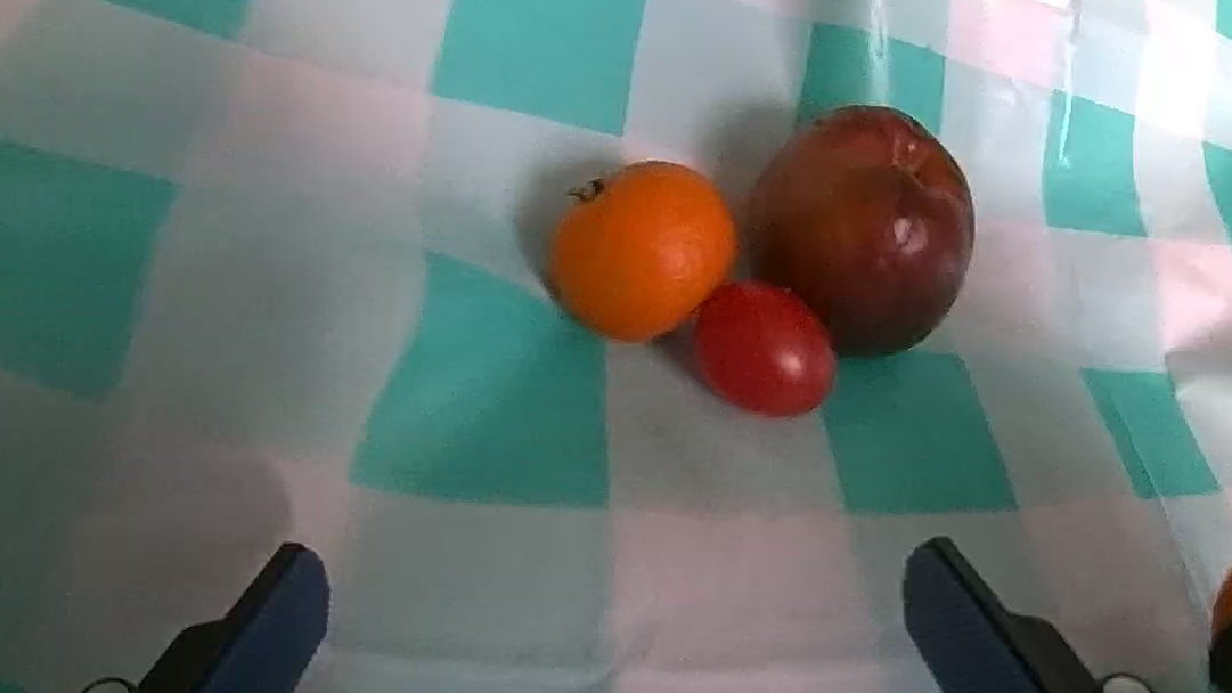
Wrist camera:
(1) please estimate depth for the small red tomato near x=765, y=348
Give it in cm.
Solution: 15.9 cm
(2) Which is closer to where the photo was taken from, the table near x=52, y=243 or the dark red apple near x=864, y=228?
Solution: the table
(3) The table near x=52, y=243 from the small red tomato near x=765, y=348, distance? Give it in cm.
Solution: 14.6 cm
